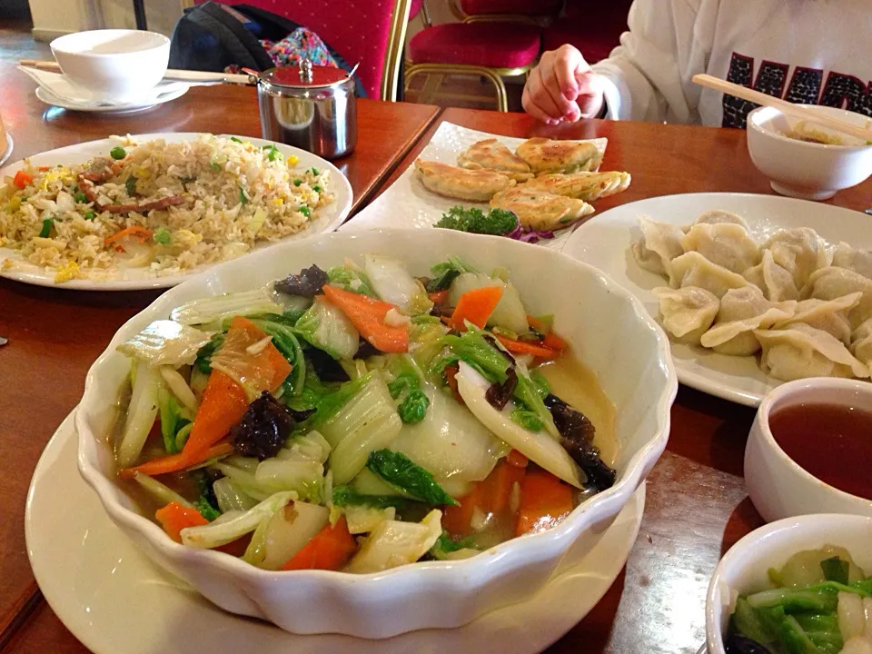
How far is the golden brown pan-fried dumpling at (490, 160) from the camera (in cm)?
78.5
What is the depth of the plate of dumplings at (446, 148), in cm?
73.8
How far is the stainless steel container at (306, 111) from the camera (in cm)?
77.9
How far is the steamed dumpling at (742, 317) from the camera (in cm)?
52.5
